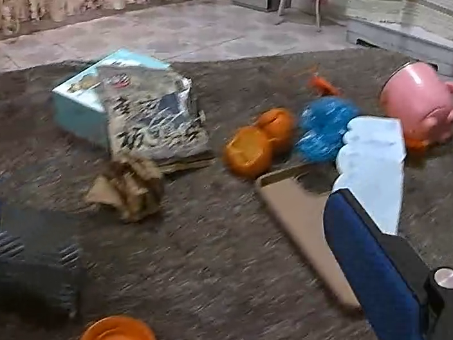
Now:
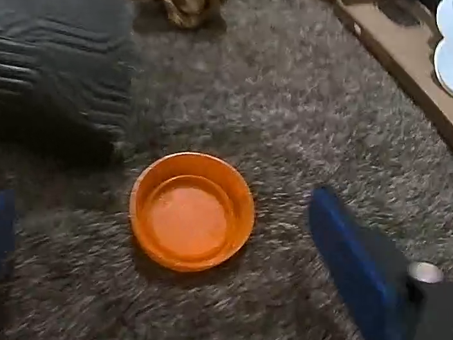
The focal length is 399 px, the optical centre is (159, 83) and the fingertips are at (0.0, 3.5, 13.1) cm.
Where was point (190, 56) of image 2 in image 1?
[133, 244]
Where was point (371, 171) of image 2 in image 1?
[250, 323]
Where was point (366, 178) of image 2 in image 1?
[245, 328]
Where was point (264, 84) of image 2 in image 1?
[183, 263]
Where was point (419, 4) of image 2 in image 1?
[332, 171]
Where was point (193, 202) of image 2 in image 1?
out of view
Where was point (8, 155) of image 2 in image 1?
[9, 313]
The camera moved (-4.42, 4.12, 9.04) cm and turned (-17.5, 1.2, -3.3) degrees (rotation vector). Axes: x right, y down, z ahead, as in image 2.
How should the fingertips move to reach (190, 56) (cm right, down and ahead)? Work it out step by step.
Match in image 1: (133, 244)
Lens distortion: noticeable, but triangulation still works here
Without the rotation = (133, 244) rotated by (17.5, -1.2, 3.3) degrees = (121, 113)
Disparity in x = 121 - 190 = -69 px
Pixels from centre = 121 - 159 = -38 px
Depth = (focal length × move right - pixels from centre × move ahead) / disparity = (399 × (-4.42) - (-38) × 9.04) / (-69) = (-1763.58 - (-343.52)) / (-69) = -1420.06 / (-69) = 20.6 cm
Right of the camera = (x - centre x) × depth / focal length = (190 - 159) × 20.6 / 399 = 1.6 cm
Down from the camera = (y - centre y) × depth / focal length = (56 - 83) × 20.6 / 399 = -1.4 cm
From the fingertips = (right, down, depth) - fingertips = (1.6, -1.4, 20.6) - (0.0, 3.5, 13.1) = (1.6, -4.9, 7.5) cm
Between the fingers? no
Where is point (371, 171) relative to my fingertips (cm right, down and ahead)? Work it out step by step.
Match in image 1: (250, 323)
Lens distortion: too large to triangulate
Depth ≈ 14.6 cm
Right of the camera ≈ 8.8 cm
Down from the camera ≈ 3.6 cm
From the fingertips = (right, down, depth) - fingertips = (8.8, 3.6, 14.6) - (0.0, 3.5, 13.1) = (8.8, 0.1, 1.5) cm
Between the fingers? no
